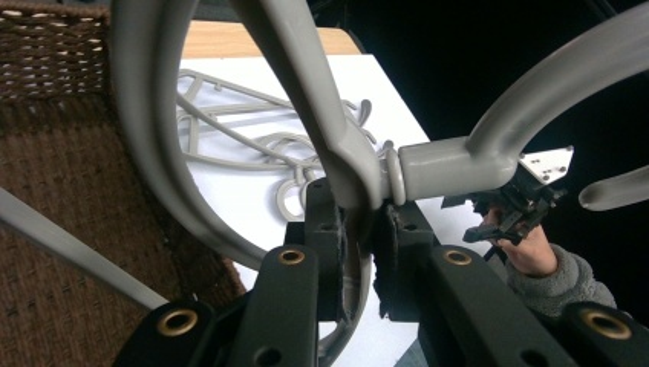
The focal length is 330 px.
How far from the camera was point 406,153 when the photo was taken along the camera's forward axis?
87 mm

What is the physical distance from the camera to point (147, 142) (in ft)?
0.23

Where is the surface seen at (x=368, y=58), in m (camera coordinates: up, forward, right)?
(0.284, 0.754, 0.099)

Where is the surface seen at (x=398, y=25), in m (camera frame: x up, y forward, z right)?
(0.727, 1.516, 0.339)

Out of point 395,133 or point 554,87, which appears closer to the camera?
point 554,87

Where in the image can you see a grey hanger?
[337,138]

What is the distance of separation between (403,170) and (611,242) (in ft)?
4.88

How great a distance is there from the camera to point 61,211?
302mm

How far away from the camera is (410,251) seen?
78 mm

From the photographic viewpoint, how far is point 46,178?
1.007ft

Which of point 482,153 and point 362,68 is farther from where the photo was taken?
point 362,68

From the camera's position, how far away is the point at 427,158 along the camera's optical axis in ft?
0.28

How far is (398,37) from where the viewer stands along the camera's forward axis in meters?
1.53

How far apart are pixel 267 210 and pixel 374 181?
359 millimetres

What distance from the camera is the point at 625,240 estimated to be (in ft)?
3.74

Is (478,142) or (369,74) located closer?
(478,142)

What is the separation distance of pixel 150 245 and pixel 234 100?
245 millimetres

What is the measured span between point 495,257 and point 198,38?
0.67 m
